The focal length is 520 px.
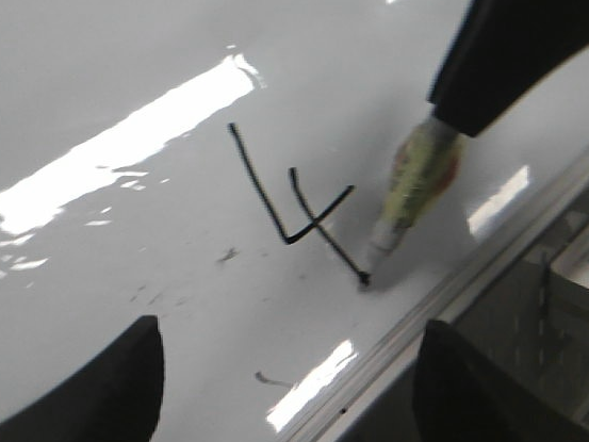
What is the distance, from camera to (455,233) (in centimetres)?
29.7

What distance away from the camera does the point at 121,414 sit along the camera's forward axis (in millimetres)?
89

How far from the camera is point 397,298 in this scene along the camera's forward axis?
274 millimetres

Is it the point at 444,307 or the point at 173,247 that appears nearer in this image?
the point at 173,247

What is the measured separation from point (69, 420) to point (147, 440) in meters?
0.037

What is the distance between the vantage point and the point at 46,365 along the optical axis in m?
0.223

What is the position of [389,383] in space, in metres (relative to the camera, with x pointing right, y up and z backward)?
(0.045, -0.077, -0.253)

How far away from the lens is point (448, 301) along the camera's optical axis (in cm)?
27.6

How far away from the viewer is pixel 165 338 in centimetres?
23.8

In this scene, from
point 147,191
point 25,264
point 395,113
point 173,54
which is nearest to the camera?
point 25,264

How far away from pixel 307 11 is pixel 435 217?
0.475 ft

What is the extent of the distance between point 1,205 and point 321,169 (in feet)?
0.509

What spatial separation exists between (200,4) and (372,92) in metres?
0.110

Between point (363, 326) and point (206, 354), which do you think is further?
point (363, 326)

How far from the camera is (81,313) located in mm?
231

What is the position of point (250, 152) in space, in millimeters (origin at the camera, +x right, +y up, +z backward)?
(-23, 36, -277)

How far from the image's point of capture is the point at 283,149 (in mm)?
283

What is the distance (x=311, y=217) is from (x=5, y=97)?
159mm

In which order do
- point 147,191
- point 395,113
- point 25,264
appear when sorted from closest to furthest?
point 25,264 → point 147,191 → point 395,113

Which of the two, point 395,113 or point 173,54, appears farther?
point 395,113

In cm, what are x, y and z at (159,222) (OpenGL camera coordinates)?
(-6.5, 0.0, -25.3)

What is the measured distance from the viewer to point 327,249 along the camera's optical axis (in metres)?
0.273
